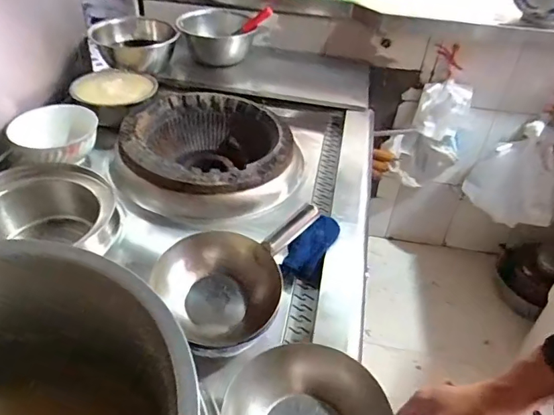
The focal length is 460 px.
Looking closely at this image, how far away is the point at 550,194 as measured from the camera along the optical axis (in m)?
1.763

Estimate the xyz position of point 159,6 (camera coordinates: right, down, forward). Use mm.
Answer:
(-452, -770, 1806)

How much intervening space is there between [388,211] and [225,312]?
1.391 meters

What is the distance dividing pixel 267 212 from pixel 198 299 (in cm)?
34.1

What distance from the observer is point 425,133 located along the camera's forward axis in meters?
1.732

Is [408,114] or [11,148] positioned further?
[408,114]

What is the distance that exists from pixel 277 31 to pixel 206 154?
0.699m

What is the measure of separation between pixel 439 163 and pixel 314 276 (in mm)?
1172

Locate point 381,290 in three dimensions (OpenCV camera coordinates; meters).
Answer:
(0.428, 0.347, 1.888)

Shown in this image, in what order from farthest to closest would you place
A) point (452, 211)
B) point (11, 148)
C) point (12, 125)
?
point (452, 211) → point (12, 125) → point (11, 148)

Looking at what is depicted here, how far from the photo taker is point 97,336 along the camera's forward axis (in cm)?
65.8

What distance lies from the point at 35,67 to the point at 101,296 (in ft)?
2.938

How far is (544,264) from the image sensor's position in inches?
71.98

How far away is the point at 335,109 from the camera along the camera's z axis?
4.475 ft

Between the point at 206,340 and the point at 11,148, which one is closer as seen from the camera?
the point at 206,340

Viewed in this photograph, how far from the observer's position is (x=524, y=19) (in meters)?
1.530

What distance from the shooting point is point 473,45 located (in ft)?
5.330

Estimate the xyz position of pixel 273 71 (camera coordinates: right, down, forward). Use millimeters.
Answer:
(-12, -457, 1594)

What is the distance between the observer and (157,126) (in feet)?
4.169

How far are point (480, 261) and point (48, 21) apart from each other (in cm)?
188.7

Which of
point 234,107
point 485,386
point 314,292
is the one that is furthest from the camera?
point 234,107

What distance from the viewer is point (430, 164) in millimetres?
1852
